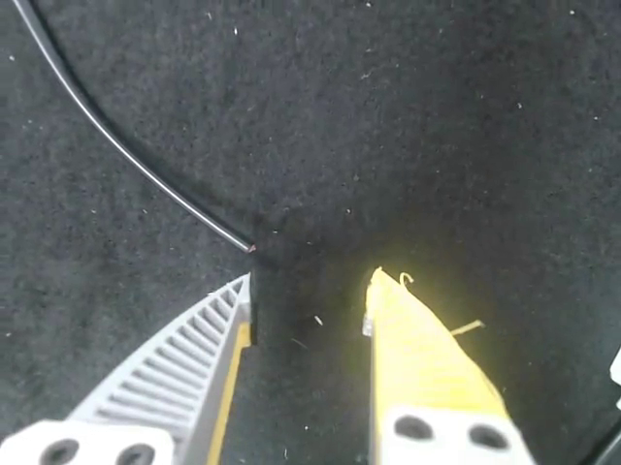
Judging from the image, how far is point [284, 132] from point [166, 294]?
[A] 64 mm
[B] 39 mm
[A] 64 mm
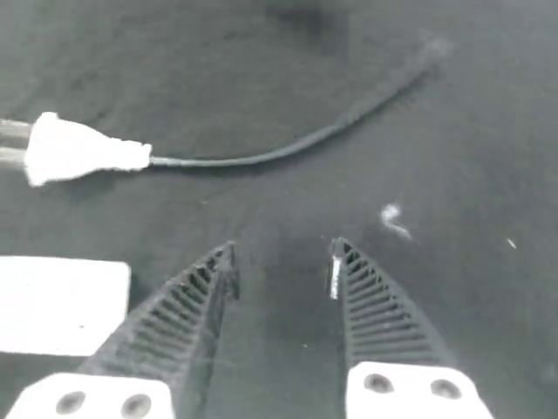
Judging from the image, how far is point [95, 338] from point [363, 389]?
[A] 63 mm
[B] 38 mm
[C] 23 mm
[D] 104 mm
[D] 104 mm
